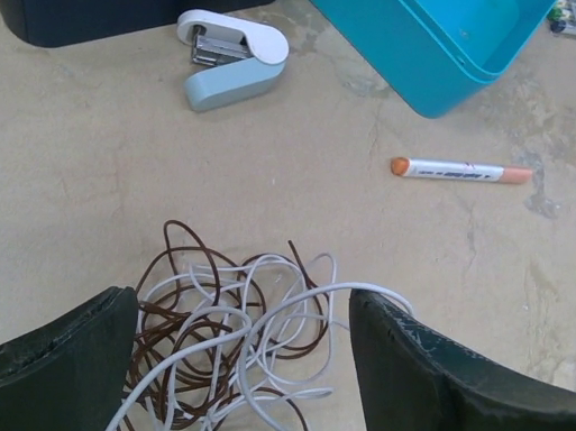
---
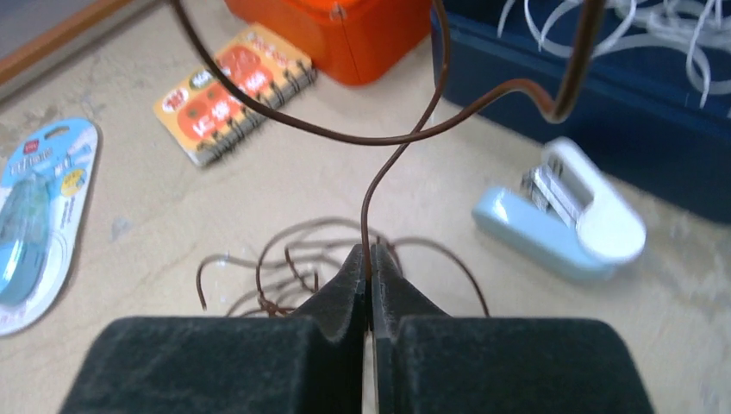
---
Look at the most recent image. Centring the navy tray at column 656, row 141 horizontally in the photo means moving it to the left.
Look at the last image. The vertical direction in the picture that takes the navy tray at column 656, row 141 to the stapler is down.
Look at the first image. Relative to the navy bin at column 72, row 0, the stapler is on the right in the image.
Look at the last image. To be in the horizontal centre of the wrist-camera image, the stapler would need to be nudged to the left.
